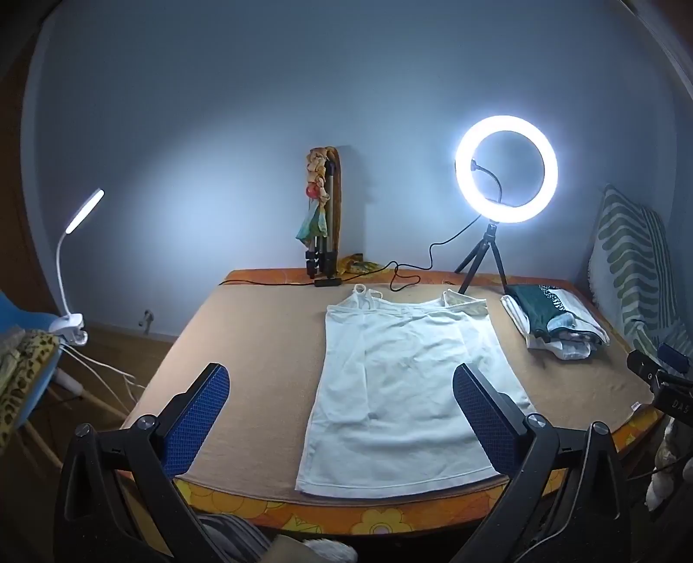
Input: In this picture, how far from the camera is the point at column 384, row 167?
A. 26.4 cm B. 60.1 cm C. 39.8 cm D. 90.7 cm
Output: B.
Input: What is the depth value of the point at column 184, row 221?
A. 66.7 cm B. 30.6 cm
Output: A.
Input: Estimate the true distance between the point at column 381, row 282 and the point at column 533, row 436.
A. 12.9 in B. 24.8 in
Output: B.
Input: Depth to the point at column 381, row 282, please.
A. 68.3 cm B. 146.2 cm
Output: A.
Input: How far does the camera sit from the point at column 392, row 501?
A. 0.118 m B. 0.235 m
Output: B.
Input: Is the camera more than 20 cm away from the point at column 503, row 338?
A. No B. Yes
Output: B.
